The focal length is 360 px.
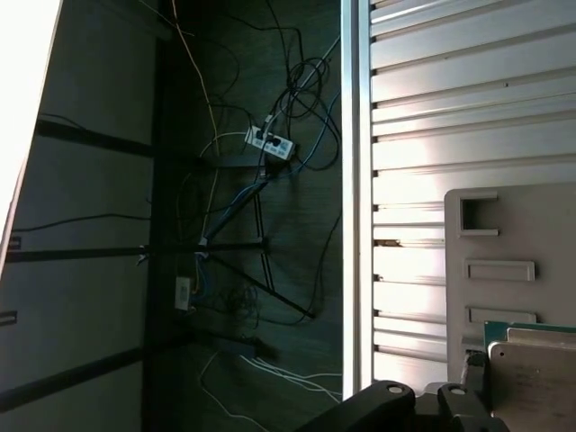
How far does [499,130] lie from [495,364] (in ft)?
0.915

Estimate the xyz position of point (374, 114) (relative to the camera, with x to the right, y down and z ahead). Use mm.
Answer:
(95, -115, 384)

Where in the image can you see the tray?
[505,233]

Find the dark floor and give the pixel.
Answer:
(226, 298)

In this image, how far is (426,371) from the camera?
0.367m

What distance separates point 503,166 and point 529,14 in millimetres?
148

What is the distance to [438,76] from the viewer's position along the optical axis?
36.8 centimetres

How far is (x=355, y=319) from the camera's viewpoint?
390 mm

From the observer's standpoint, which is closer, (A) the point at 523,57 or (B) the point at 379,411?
(B) the point at 379,411

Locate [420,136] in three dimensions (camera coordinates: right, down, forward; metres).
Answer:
(0.140, -0.089, 0.372)

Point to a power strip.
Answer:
(270, 142)

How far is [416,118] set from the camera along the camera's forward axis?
1.229ft

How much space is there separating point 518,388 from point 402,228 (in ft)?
0.792

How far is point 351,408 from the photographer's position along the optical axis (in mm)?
106

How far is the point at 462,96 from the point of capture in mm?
362

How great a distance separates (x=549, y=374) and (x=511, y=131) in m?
0.278

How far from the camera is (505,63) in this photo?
1.149 ft

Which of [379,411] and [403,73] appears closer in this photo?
[379,411]

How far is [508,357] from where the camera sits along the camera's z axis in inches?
5.84

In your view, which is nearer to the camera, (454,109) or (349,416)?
(349,416)
